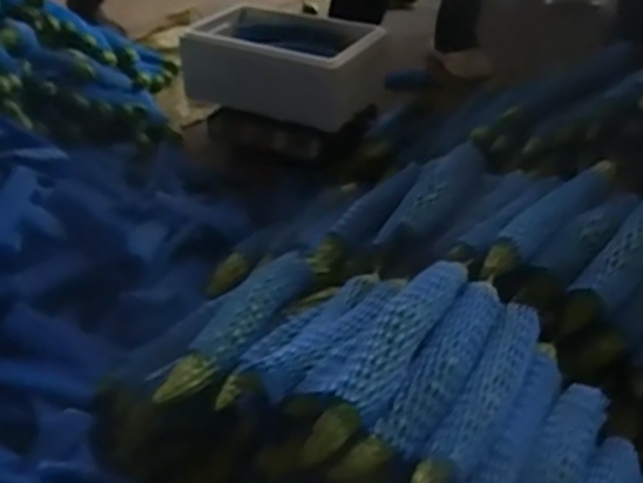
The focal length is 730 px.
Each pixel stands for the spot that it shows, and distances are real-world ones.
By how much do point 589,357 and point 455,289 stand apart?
19.1cm

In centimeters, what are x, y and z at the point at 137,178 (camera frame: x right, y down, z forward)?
(-35.1, -12.1, 139.8)

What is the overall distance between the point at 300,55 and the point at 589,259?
78.7 cm

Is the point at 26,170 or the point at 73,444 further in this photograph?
the point at 26,170

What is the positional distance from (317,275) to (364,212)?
128 mm

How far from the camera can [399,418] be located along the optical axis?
690 mm

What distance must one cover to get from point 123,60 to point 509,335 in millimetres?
1331

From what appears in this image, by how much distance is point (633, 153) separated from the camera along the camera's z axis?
1.09m

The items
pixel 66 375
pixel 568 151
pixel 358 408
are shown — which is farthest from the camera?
pixel 568 151

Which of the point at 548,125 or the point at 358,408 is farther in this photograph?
the point at 548,125

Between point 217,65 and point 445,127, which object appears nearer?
point 445,127

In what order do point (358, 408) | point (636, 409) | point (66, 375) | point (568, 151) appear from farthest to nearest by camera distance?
point (568, 151) > point (66, 375) > point (636, 409) > point (358, 408)

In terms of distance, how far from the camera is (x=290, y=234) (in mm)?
1245

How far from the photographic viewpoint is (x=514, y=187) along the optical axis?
1.05 meters

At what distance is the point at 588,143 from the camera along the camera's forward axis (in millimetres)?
1177

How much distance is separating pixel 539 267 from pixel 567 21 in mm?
1784

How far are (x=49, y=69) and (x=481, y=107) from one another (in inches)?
34.54

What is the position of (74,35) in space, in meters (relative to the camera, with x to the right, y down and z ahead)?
(-0.603, -0.502, 1.789)

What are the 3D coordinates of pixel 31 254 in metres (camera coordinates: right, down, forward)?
(-0.441, 0.020, 1.112)

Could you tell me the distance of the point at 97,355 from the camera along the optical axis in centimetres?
102.2

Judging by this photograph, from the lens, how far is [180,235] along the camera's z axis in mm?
1170

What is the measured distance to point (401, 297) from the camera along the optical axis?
0.77 meters

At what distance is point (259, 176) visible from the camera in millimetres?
1555
